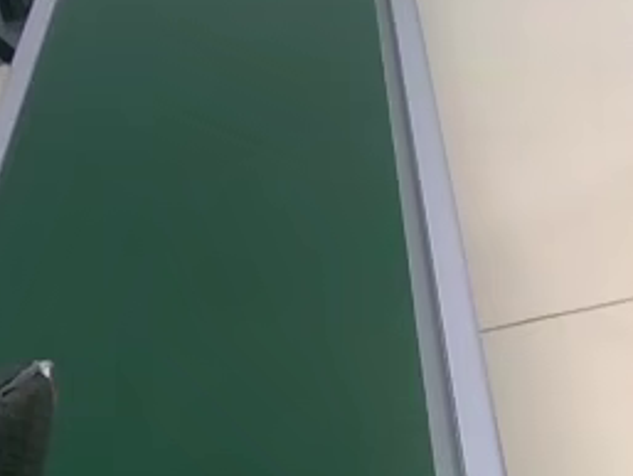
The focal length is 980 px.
From this vantage point, how far off is the conveyor @ (222, 324) (cm)? Answer: 15.9
From this vantage point, how far off is the point at (368, 336) (cm)? Answer: 15.4
From this vantage point, how far off is the point at (173, 198) (cm)? Answer: 18.5
